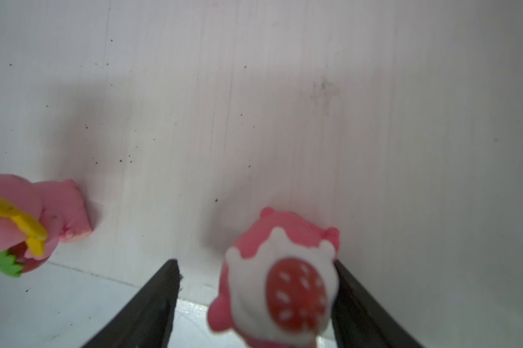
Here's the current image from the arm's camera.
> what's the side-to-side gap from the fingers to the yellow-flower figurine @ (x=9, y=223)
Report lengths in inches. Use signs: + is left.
4.0
